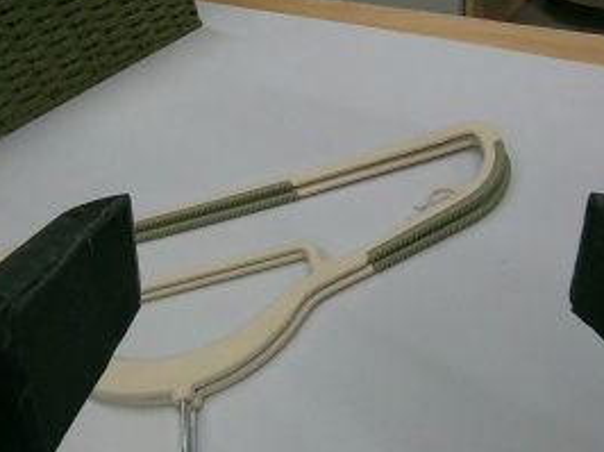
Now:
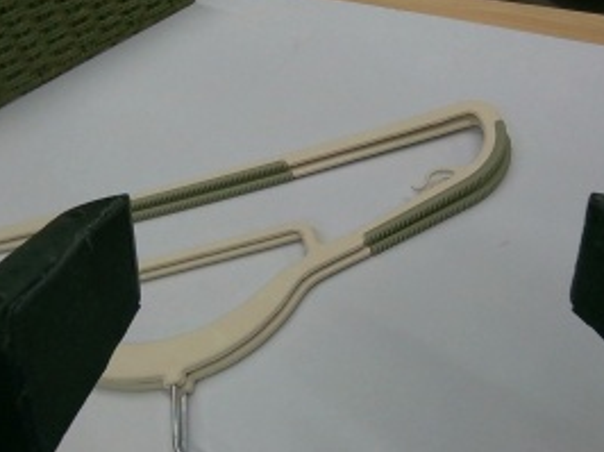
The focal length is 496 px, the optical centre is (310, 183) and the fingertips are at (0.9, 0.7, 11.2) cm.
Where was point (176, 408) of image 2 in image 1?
[185, 423]
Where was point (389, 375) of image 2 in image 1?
[393, 390]
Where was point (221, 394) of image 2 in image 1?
[230, 409]
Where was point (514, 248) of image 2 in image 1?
[514, 264]
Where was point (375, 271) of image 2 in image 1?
[379, 288]
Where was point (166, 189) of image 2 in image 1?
[173, 210]
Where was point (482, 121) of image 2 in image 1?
[482, 141]
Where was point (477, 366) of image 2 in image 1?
[481, 379]
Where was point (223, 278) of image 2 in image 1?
[229, 296]
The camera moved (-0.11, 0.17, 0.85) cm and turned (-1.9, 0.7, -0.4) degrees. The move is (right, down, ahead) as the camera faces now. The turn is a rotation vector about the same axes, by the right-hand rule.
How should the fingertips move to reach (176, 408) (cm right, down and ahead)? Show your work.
Match in image 1: (185, 423)
Lens distortion: small
Corrected for the turn = (185, 423) rotated by (1.9, -0.7, 0.4) degrees = (179, 403)
Disparity in y = 403 − 408 = -5 px, too small to triangulate
Depth by eye ≈ 20.5 cm
Right of the camera = (x − centre x) × depth / focal length = (176 − 310) × 20.5 / 496 = -5.5 cm
Down from the camera = (y − centre y) × depth / focal length = (408 − 183) × 20.5 / 496 = 9.3 cm
Offset = (right, down, depth) − fingertips = (-5.5, 9.3, 20.5) − (0.9, 0.7, 11.2) = (-6.4, 8.6, 9.3) cm
Between the fingers? no
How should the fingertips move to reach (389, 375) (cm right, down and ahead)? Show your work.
Match in image 1: (393, 390)
Lens distortion: small
Corrected for the turn = (393, 390) rotated by (1.9, -0.7, 0.4) degrees = (384, 371)
Disparity in x = 384 − 389 = -5 px, too small to triangulate
Depth by eye ≈ 20.5 cm
Right of the camera = (x − centre x) × depth / focal length = (389 − 310) × 20.5 / 496 = 3.3 cm
Down from the camera = (y − centre y) × depth / focal length = (375 − 183) × 20.5 / 496 = 7.9 cm
Offset = (right, down, depth) − fingertips = (3.3, 7.9, 20.5) − (0.9, 0.7, 11.2) = (2.4, 7.2, 9.3) cm
Between the fingers? no
